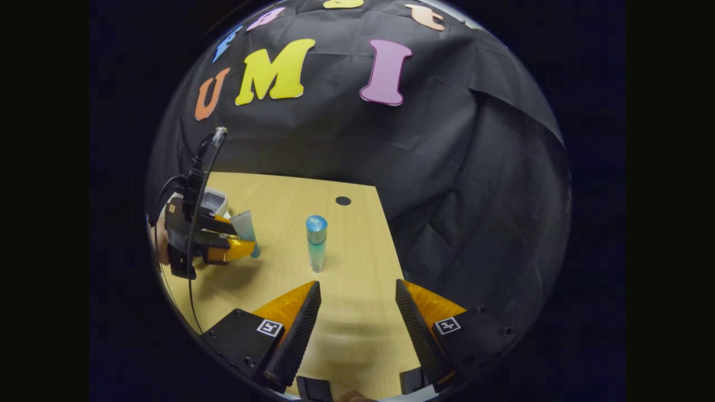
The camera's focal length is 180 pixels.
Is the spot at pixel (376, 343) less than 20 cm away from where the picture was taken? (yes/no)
No.

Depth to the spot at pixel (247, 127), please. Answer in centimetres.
57.8 cm.

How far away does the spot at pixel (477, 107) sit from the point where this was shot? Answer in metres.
0.554 m.

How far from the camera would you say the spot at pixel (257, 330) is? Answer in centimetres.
6.5 cm.

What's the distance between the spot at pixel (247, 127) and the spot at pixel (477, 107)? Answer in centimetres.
101.9 cm.

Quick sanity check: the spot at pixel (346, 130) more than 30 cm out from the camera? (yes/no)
Yes.

